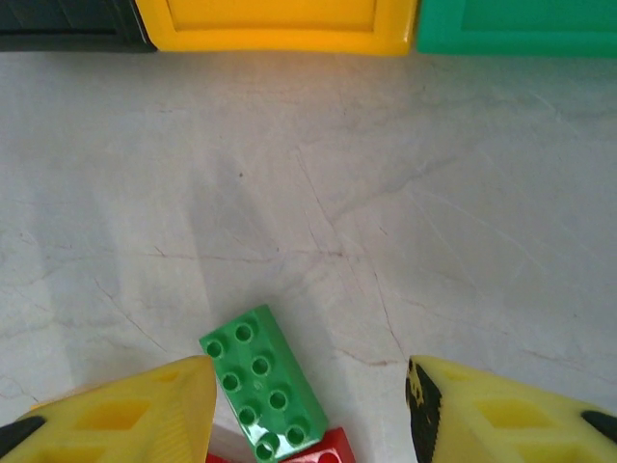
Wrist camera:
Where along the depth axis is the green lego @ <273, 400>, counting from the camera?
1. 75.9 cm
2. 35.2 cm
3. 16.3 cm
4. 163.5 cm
3
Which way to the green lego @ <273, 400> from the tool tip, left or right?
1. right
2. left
2
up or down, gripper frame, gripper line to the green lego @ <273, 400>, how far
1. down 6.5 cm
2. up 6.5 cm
1
